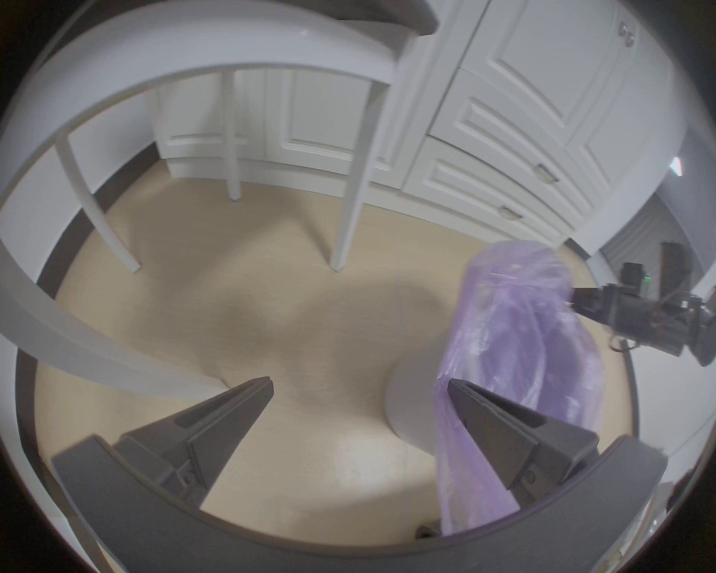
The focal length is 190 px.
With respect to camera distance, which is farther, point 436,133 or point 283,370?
point 436,133

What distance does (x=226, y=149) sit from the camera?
34.2 centimetres

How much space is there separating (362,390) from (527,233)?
32.49 inches

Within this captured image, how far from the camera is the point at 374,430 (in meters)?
0.279

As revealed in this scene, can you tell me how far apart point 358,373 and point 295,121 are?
0.581 m

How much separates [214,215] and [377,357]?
1.773 feet

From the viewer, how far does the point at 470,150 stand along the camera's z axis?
0.396 meters

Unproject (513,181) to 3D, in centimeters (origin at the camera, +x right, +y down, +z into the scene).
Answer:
(47.0, -32.1, 43.9)

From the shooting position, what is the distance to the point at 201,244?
1.232ft

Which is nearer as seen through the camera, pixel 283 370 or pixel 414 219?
pixel 283 370

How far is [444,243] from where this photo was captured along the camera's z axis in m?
0.592

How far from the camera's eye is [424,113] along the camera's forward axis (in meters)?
0.340

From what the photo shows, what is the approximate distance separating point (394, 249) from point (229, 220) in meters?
0.446

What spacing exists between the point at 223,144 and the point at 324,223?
0.329 metres

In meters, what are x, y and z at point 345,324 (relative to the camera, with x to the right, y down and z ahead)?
(-0.025, 0.073, 0.369)

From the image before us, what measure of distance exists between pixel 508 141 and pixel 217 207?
0.806 m

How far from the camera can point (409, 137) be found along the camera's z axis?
1.305 ft

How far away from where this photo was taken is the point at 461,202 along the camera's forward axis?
0.542 m

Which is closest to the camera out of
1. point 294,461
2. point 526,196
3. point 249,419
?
point 249,419

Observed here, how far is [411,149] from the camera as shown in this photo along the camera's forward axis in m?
0.424

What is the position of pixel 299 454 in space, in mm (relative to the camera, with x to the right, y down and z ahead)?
(-91, 260, 234)

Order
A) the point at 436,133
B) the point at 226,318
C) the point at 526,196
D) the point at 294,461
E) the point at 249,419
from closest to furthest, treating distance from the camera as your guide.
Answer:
the point at 249,419 → the point at 294,461 → the point at 226,318 → the point at 436,133 → the point at 526,196

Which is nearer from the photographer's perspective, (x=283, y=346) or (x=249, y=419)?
(x=249, y=419)
